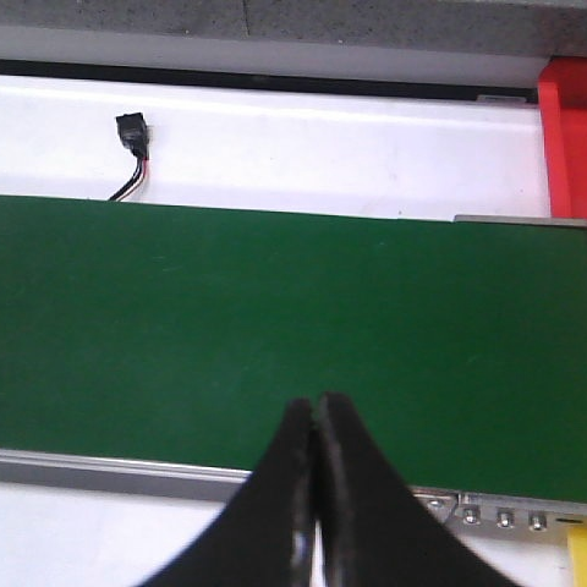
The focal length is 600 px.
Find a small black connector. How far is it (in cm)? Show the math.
Position in the image: (132, 129)
Opposite edges: (130, 113), (136, 157)
Size in the image = sqrt((136 - 130)^2 + (157 - 113)^2) = 44 px
Physical size: about 3.6 cm
Depth = focal length * physical size / size in the image = 600 * 3.6 / 44 = 49.1 cm
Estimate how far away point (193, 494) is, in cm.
31.9
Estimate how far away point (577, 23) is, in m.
0.401
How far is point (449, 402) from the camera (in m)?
0.283
